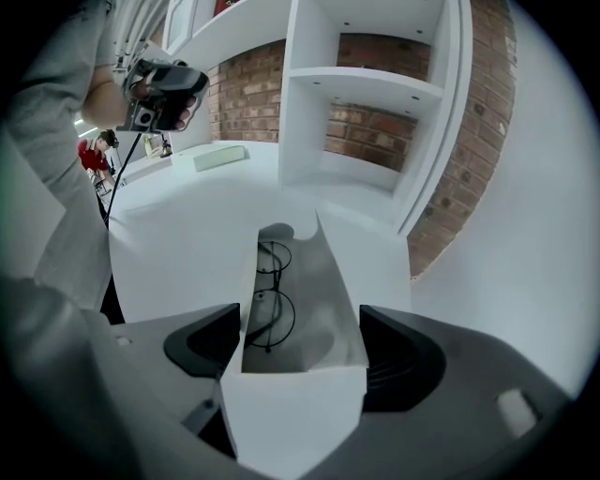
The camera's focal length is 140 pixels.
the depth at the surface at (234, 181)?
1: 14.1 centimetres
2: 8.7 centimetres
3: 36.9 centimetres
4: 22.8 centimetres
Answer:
3
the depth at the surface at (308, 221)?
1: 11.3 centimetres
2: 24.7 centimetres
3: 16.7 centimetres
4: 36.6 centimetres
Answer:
2
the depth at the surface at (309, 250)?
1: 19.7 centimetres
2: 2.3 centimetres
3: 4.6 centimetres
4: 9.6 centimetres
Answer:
1
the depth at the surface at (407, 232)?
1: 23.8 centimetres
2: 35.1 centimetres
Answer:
1
